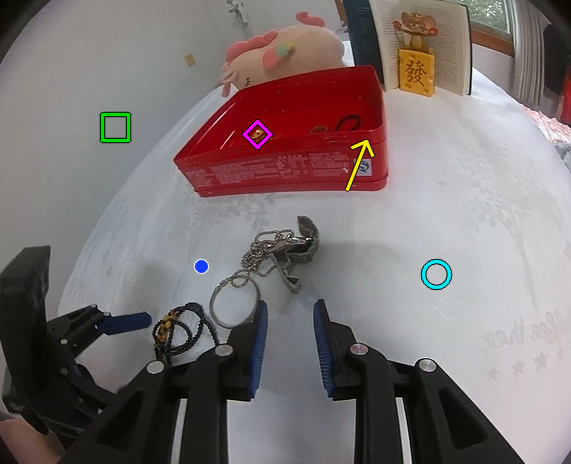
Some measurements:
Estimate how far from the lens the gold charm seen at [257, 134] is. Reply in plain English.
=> 35.6 centimetres, roughly.
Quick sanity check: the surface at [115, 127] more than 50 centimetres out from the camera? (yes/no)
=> yes
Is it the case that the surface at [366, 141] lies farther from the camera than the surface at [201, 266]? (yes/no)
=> no
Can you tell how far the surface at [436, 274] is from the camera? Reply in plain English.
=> That's 14.6 centimetres.
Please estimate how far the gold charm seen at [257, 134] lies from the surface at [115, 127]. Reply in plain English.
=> Estimated: 111.1 centimetres.
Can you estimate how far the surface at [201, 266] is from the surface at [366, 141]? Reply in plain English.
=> They're about 19.9 centimetres apart.
